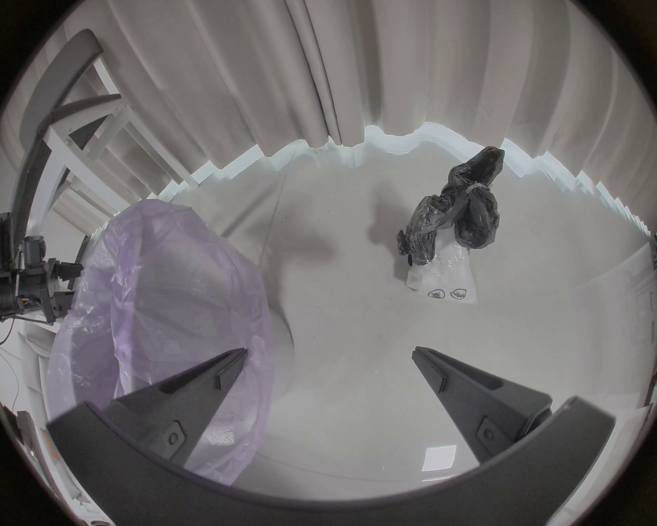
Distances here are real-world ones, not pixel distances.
The Euclidean distance from point [181, 193] to point [212, 170] measures 6.6 in.
The depth of point [480, 243] is 4.9 in.
Straight-line distance, point [484, 209] to point [480, 243]: 1.2 in.
The segment joining point [357, 349] and point [426, 187] has a length of 13.5 in.
Point [357, 349] lies at roughly 9.5 in from the camera.
